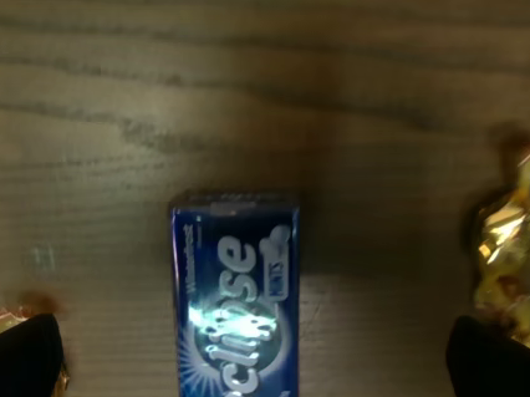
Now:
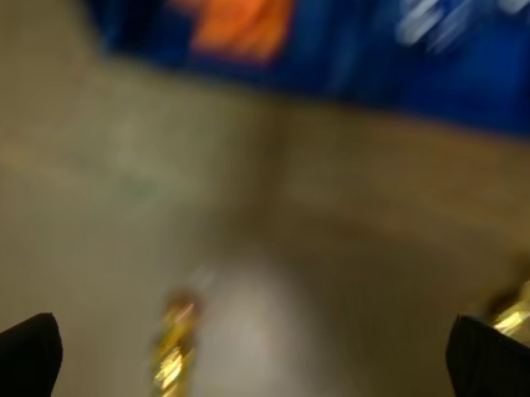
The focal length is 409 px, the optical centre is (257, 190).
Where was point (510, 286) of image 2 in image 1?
[490, 194]
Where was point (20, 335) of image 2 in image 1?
on the gripper
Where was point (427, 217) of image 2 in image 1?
[341, 118]
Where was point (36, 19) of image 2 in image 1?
out of view
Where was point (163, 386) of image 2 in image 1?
out of view
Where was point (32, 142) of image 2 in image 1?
out of view
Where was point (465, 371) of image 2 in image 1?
on the gripper
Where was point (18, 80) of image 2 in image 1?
out of view
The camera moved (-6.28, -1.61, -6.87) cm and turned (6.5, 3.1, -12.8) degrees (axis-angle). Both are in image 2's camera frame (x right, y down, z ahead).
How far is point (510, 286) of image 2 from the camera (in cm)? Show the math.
In image 1: (490, 194)
Lens distortion: small
Without the rotation = (490, 194) rotated by (-6.5, -3.1, 12.8) degrees = (453, 288)
Disparity in x = 453 − 510 = -57 px
Pixels from centre = 453 − 257 = 196 px
Depth = (focal length × move right − pixels from centre × move ahead) / disparity = (409 × (-6.28) − 196 × (-6.87)) / (-57) = (-2568.52 − (-1346.52)) / (-57) = -1222 / (-57) = 21.4 cm
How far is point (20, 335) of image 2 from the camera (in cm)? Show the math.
In image 1: it moves with the camera, so can't triangulate
Depth by eye ≈ 8.1 cm
